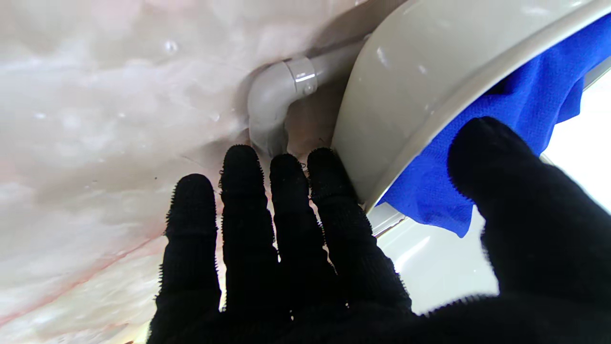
Could you tell me how far apart the wall located at (280, 28) and the spot at pixel (128, 81) really are?
=> Measured point to point, the wall located at (280, 28) and the spot at pixel (128, 81) are 0.059 m apart.
Checking: how far is the wall located at (280, 28) from my camera right now?
=> The wall located at (280, 28) has a depth from the camera of 0.105 m.
i need the depth for the spot at pixel (62, 272)
=> The distance from the camera to the spot at pixel (62, 272) comes out to 0.152 m.
From the viewpoint of this shot, is the spot at pixel (382, 104) under 0.06 m away? Write 1 for yes and 0 for no.
=> 0
In terms of distance from the camera, by what margin does the spot at pixel (128, 166) exceed the spot at pixel (435, 20)?
=> Taking the spot at pixel (435, 20) as the reference, the spot at pixel (128, 166) is farther away by 0.041 m.
distance camera the spot at pixel (128, 81)
=> From where the picture was taken, the spot at pixel (128, 81) is about 0.089 m away.
